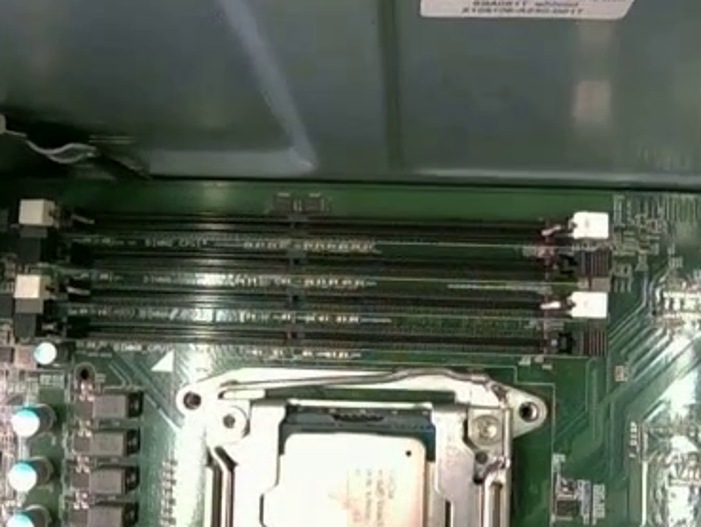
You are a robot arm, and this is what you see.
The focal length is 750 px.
what depth is the spot at pixel column 319, row 514 at
In cm, please. A rough figure will do. Just the number. -> 20
Measure the spot at pixel column 319, row 514 to the spot at pixel column 489, row 120, straight line. In cm, please. A rough figure will do. Just the number. -> 11
From the camera, how far is the spot at pixel column 489, row 120? In cm, please. A rough figure will do. Just the number. -> 16
